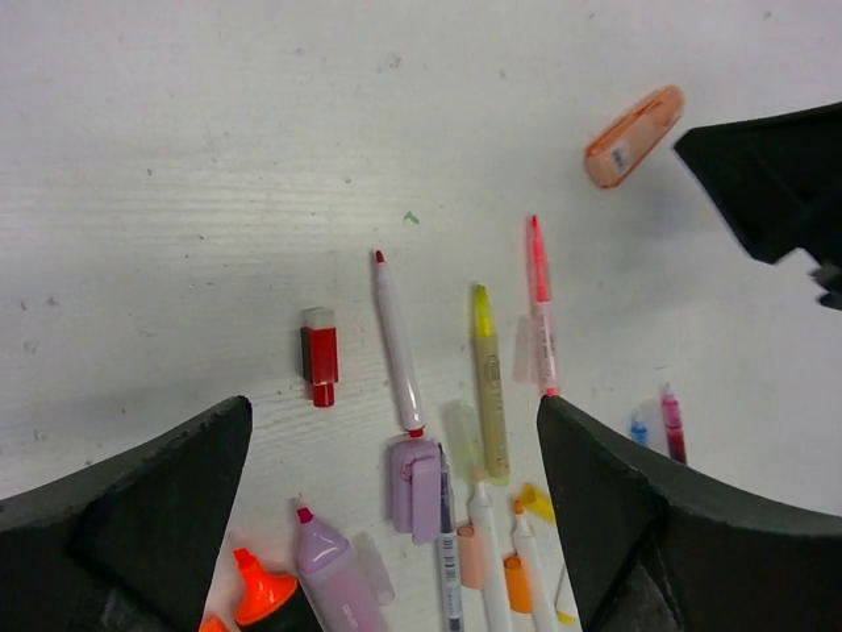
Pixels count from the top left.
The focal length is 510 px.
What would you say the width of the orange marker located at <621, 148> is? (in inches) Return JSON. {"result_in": 1.0}
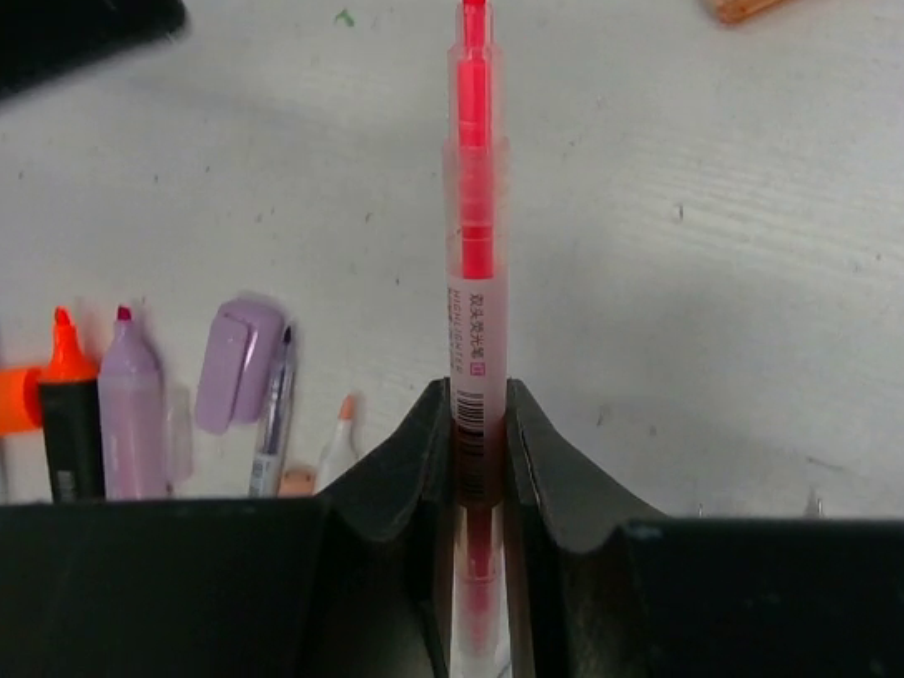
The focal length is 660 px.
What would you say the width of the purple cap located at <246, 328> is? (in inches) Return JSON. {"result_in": 0.9}
